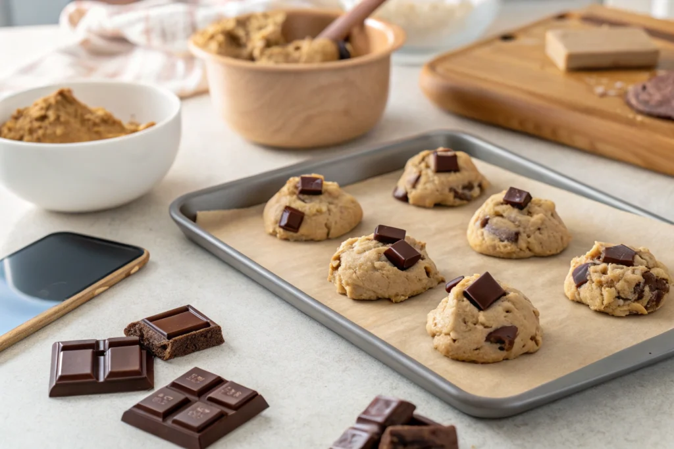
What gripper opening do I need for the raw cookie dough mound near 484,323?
Approximately 60 millimetres
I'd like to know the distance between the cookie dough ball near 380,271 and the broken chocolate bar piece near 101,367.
Approximately 170 millimetres
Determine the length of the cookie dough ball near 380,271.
Approximately 67 millimetres
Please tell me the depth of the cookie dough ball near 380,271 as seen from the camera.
Approximately 693 millimetres
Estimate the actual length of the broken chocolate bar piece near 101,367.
Approximately 54 millimetres
